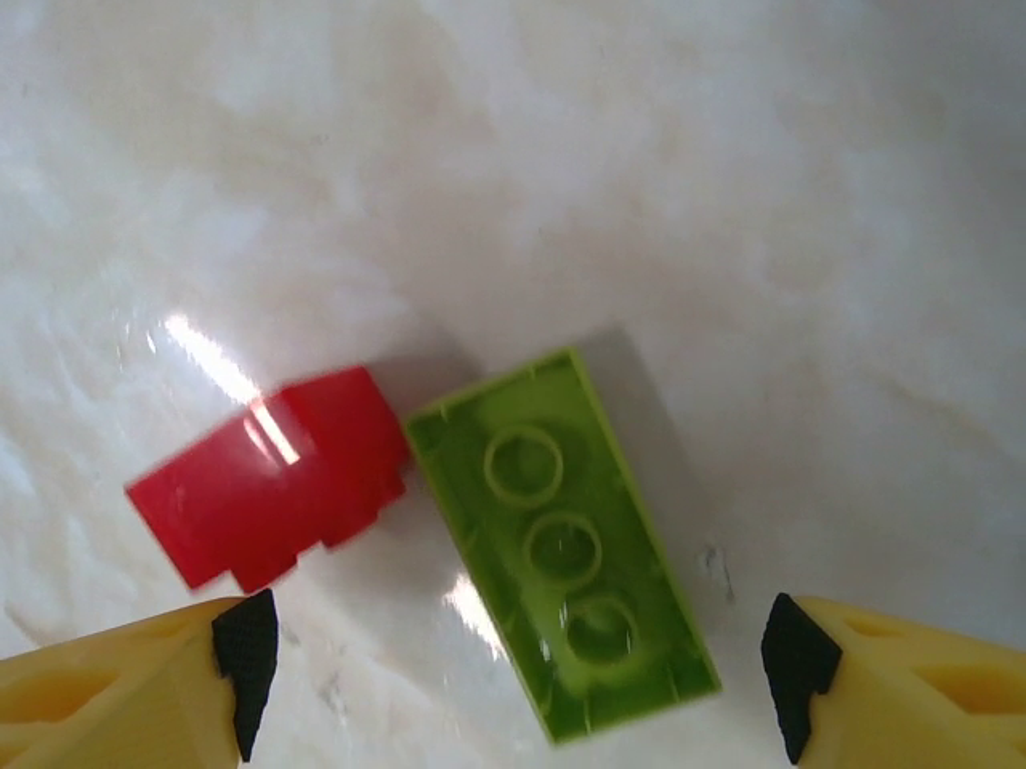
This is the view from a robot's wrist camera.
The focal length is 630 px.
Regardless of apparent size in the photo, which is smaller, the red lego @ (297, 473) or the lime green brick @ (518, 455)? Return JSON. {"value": "red lego"}
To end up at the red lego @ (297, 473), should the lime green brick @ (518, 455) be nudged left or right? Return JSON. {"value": "left"}
